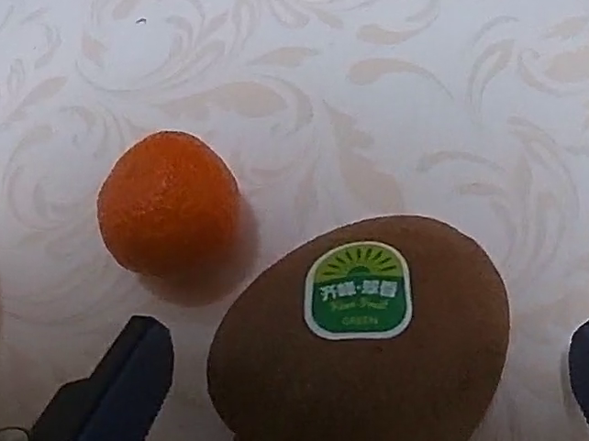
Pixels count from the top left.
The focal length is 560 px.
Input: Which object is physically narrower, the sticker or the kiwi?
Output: The sticker
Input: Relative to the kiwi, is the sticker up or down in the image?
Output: Up
